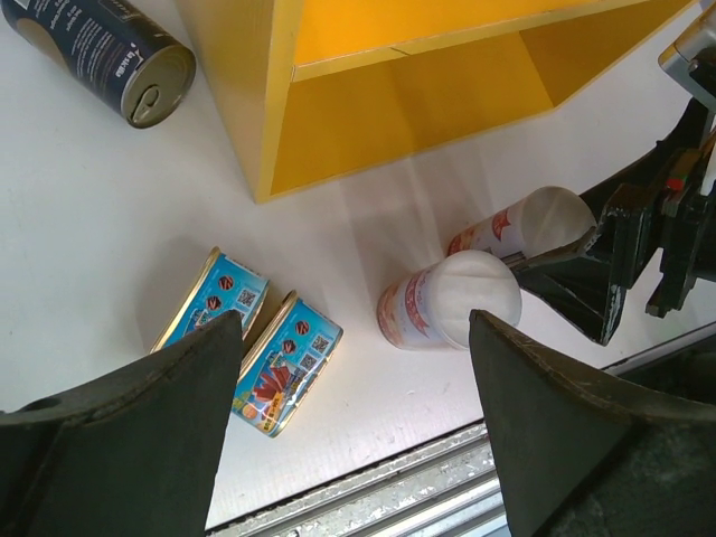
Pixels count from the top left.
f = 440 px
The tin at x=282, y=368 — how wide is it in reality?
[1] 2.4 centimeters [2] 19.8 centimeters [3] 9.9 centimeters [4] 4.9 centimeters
[4] 4.9 centimeters
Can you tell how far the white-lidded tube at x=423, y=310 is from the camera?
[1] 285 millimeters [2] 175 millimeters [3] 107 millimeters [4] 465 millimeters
[1] 285 millimeters
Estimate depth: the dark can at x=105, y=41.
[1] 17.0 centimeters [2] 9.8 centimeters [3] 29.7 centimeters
[3] 29.7 centimeters
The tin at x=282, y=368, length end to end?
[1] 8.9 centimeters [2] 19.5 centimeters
[1] 8.9 centimeters
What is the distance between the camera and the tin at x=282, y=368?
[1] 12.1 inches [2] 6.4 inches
[1] 12.1 inches
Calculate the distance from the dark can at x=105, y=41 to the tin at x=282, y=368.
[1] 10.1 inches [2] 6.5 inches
[1] 10.1 inches
